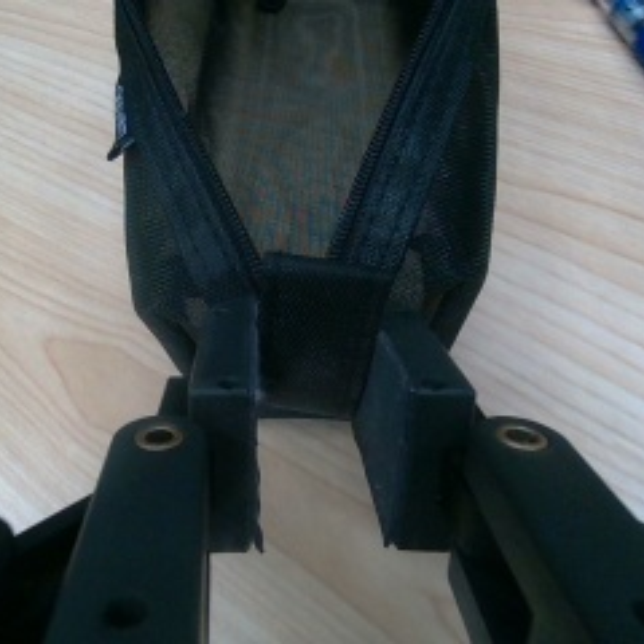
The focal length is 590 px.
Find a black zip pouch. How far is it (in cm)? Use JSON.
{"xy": [307, 108], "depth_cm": 21.2}
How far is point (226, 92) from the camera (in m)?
0.222
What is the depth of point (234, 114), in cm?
21.6
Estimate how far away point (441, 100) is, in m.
0.095
